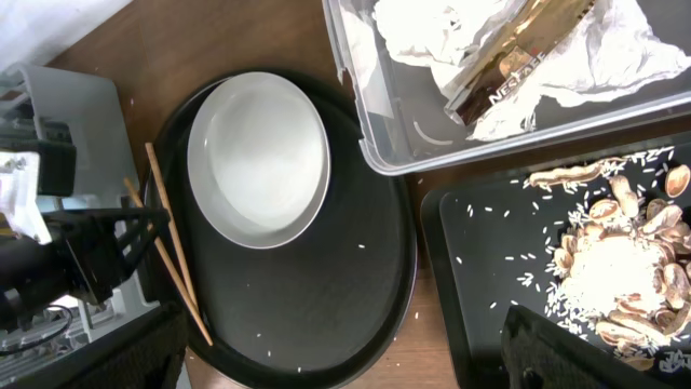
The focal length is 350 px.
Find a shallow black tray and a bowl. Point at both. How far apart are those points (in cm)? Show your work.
Shallow black tray: pixel (315, 293), depth ≈ 37.9 cm
Bowl: pixel (257, 146), depth ≈ 39.2 cm
Difference across the image ≈ 17.4 cm
Depth difference = 39.2 - 37.9 = 1.3 cm
Distance = √(difference across the image² + depth difference²) = √(17.4² + 1.3²) = 17.4 cm
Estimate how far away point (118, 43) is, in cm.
47.9
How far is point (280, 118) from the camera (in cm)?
37.7
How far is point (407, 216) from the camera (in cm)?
32.7
